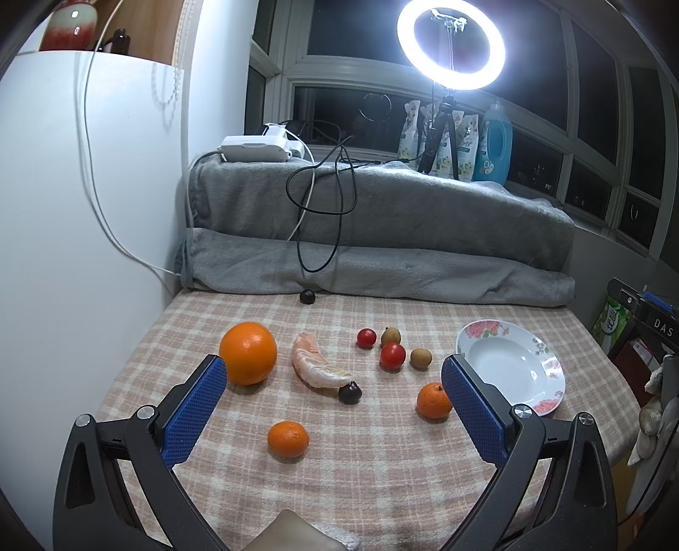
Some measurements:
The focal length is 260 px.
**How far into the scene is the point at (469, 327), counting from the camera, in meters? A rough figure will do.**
0.33 meters

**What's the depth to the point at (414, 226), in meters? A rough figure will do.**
0.43 meters

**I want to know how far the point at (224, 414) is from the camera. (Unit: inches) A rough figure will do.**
9 inches

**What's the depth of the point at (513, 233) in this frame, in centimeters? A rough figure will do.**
42 centimeters

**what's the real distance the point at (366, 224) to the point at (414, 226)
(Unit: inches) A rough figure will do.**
3 inches

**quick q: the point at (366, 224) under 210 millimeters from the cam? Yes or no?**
no

